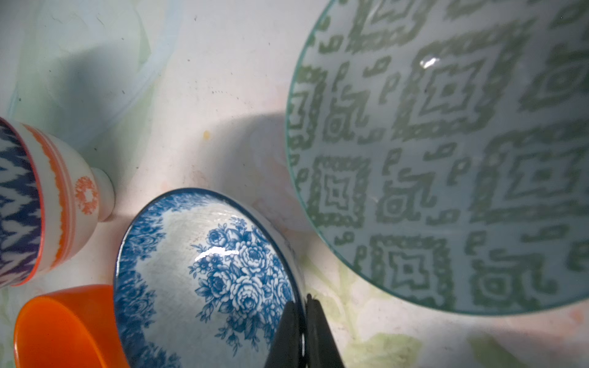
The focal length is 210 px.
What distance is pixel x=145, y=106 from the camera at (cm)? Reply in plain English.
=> From where the picture was taken, pixel x=145, y=106 is about 17.8 cm away.
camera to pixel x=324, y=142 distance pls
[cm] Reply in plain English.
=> Measured from the camera, pixel x=324, y=142 is 10.2 cm away.
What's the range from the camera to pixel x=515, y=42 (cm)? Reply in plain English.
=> Pixel x=515, y=42 sits 8.4 cm from the camera.
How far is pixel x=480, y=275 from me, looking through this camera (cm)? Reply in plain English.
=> In camera coordinates, pixel x=480, y=275 has a depth of 7.8 cm.
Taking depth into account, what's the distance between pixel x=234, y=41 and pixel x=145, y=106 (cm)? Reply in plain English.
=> The actual distance between pixel x=234, y=41 and pixel x=145, y=106 is close to 9.6 cm.
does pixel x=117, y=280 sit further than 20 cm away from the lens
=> No
